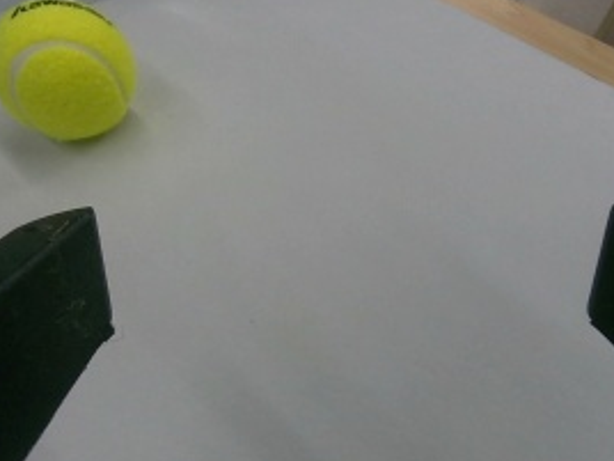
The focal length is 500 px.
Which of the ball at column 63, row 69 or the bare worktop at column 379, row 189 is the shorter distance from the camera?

the ball

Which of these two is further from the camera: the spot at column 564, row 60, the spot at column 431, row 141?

the spot at column 564, row 60

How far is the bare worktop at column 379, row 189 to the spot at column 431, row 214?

1.2 in

